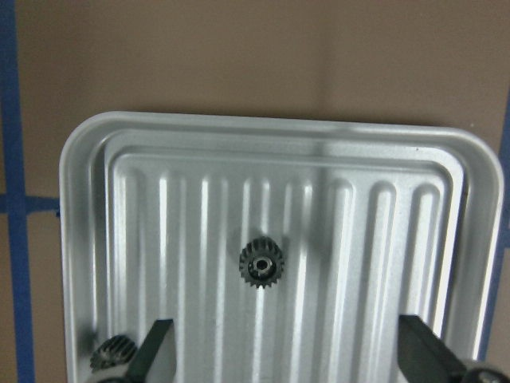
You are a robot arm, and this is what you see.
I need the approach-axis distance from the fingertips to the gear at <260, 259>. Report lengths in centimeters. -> Looks like 2 cm.
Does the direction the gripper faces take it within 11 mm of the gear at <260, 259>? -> no
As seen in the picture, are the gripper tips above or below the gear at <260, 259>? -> The gripper tips appear below the gear at <260, 259> in the picture.
